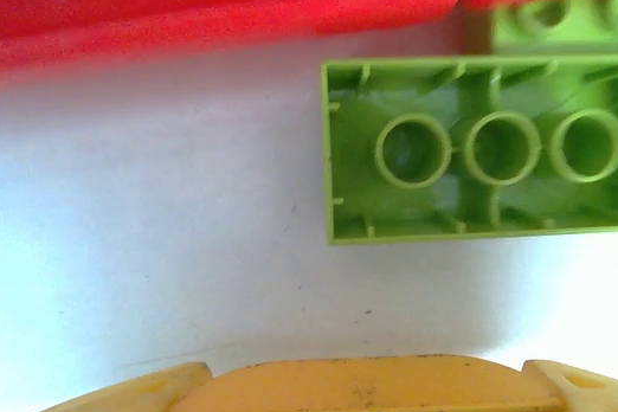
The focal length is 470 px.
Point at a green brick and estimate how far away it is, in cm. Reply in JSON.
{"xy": [445, 147], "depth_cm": 8.3}
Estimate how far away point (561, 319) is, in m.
0.112
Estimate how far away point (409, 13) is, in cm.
7.3
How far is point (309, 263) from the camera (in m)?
0.106
